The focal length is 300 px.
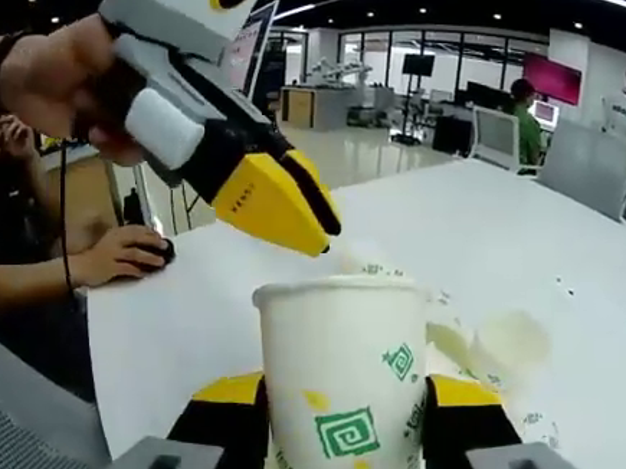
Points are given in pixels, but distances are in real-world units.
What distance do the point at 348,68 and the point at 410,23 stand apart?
1810 mm

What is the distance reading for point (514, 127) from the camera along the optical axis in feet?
5.061

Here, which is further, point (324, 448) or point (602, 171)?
point (602, 171)

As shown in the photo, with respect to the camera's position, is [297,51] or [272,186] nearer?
[272,186]

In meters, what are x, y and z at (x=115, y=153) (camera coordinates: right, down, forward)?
(-0.119, -0.047, 0.148)

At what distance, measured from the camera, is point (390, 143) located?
405.5 cm

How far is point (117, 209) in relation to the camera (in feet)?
5.280

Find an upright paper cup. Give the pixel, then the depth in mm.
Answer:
[343, 400], 80 mm

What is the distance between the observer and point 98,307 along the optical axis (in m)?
0.325

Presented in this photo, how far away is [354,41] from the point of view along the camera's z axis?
17.840 ft

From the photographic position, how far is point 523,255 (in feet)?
1.448

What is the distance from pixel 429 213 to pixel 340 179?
2.205 m

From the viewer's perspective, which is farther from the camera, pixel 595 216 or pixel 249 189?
pixel 595 216

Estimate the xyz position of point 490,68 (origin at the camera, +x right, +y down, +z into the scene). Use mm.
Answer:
(2924, -2840, 3903)

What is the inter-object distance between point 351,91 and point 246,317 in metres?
4.973

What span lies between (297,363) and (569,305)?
1.496ft

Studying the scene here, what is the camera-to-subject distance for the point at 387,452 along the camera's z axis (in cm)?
7.8

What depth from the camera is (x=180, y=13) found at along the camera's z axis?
10.6cm
